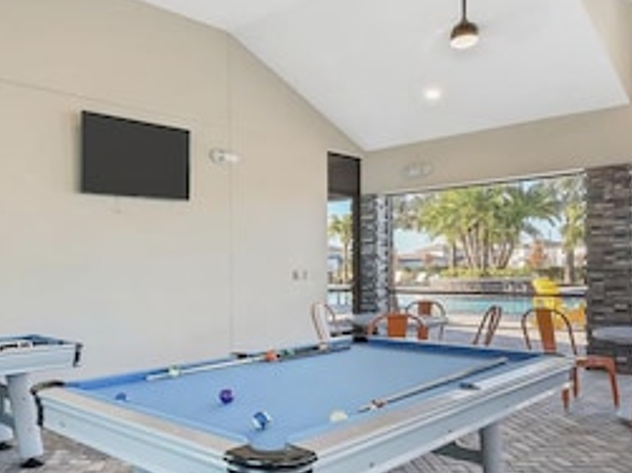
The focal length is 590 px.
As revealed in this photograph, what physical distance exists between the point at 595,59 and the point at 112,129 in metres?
4.77

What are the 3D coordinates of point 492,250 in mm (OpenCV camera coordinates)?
(3161, 328, 12677)

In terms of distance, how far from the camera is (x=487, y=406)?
266cm

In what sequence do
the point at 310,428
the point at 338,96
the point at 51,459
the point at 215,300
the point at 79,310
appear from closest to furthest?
the point at 310,428 < the point at 51,459 < the point at 79,310 < the point at 215,300 < the point at 338,96

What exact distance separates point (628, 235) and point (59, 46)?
6119 millimetres

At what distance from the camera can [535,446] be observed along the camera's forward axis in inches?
175

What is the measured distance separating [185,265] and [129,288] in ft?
2.45

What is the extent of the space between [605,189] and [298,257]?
3373 millimetres

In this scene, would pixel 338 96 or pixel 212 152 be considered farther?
pixel 338 96

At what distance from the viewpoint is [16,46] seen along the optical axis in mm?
4682

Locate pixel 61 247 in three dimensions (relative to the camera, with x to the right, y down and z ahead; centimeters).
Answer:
(-232, 11, 496)

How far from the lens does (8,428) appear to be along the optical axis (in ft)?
11.9

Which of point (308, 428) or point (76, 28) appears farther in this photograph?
point (76, 28)

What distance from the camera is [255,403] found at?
93.4 inches

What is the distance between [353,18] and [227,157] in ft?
6.27

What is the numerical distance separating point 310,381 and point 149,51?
168 inches

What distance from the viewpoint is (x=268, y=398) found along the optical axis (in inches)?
97.5

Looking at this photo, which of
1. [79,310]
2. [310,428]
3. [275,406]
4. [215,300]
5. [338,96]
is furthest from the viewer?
[338,96]

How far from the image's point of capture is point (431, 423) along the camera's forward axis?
2.23m

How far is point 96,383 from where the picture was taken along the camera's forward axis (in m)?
2.41

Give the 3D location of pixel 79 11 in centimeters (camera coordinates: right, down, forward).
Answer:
(-221, -206, 519)

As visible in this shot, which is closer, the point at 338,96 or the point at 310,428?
the point at 310,428

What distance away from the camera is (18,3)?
471 cm
